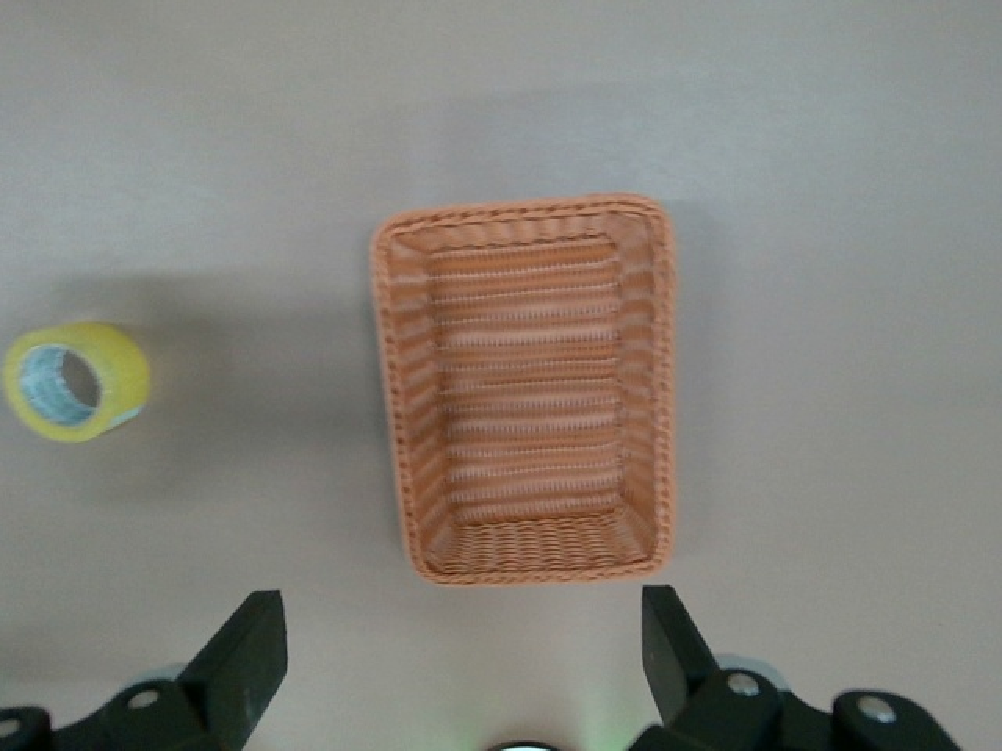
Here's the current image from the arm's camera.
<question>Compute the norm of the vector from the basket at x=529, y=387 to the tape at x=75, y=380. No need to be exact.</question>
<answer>roughly 46 cm</answer>
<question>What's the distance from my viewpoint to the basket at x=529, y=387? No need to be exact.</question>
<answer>roughly 57 cm</answer>
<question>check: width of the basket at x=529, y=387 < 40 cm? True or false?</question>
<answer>true</answer>
